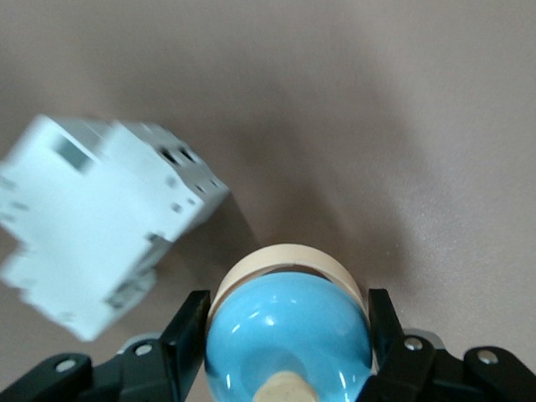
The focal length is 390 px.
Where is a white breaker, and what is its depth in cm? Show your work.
Location: (96, 198)
Opposite edges: (21, 289), (156, 125)
Size in pixels = √((156 − 21)² + (289 − 125)²) = 212 px
True size ≈ 8.0 cm
Distance = focal length × true size ÷ size in pixels = 390 × 8.0 ÷ 212 = 14.7 cm
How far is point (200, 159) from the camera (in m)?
0.17
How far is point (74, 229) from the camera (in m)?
0.14
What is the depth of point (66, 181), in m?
0.14
